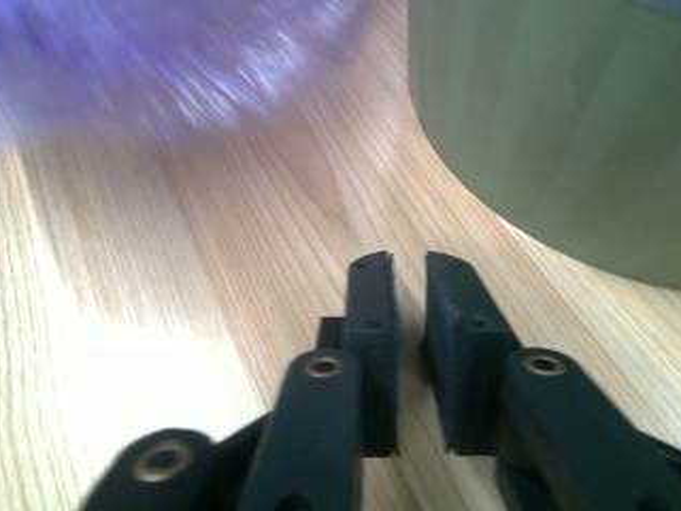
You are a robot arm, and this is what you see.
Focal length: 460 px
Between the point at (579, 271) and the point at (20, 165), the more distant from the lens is the point at (20, 165).
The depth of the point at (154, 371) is 10.9 cm.
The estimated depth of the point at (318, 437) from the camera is 5.4 cm.
